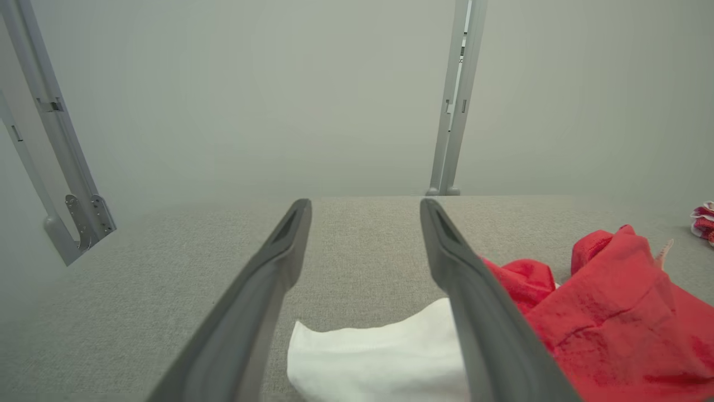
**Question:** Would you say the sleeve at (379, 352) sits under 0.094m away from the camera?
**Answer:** No.

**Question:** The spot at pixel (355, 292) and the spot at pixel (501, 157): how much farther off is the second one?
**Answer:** 0.530m.

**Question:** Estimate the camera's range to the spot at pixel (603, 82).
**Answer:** 0.724m.

